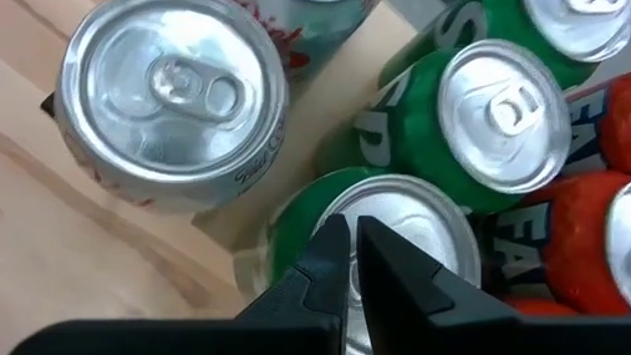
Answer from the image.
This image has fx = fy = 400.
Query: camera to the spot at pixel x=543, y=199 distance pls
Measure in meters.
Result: Estimated at 0.169 m.
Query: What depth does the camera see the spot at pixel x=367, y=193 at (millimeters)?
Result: The camera is 120 mm from the spot at pixel x=367, y=193.
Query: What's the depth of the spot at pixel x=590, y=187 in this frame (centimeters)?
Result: Looks like 16.0 cm.
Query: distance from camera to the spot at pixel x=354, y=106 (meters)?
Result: Its depth is about 0.257 m.
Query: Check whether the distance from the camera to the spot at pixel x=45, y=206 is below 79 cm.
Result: Yes.
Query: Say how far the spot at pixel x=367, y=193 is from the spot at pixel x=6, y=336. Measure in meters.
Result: About 0.327 m, straight-line.
